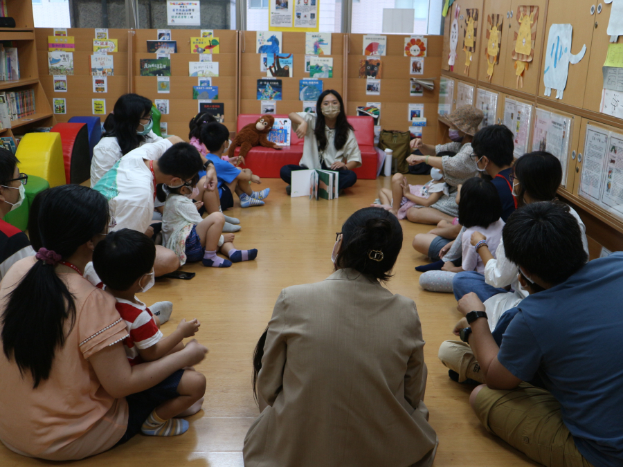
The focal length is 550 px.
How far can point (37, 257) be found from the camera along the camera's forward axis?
1.63 meters

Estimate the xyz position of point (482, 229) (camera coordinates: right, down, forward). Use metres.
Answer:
(0.90, -0.02, 2.87)

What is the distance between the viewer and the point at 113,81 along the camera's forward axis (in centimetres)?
664

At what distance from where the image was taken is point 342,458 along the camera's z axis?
1.52 meters

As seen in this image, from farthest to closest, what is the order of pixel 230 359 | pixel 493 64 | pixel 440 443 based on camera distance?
pixel 493 64 → pixel 230 359 → pixel 440 443

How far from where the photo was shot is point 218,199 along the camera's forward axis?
396cm

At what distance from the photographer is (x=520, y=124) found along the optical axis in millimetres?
3791

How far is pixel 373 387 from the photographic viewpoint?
1.49 metres

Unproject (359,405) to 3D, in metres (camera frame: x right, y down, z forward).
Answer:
(0.13, 0.47, 1.50)

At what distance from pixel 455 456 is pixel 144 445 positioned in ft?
3.49

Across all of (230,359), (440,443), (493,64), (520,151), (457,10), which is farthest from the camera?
(457,10)

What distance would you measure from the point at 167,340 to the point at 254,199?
9.97 ft

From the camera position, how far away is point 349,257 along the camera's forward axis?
5.05 ft

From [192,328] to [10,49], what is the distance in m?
5.22

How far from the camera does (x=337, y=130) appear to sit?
209 inches

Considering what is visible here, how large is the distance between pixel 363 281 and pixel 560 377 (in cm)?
65

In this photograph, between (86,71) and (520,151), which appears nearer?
(520,151)

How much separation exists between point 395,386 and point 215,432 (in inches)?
30.3

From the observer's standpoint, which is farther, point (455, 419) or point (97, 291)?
point (455, 419)

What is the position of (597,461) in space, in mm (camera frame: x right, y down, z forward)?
(817, 652, 1557)

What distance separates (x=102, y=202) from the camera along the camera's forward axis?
5.71 ft

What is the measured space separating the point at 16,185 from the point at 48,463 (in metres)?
1.14
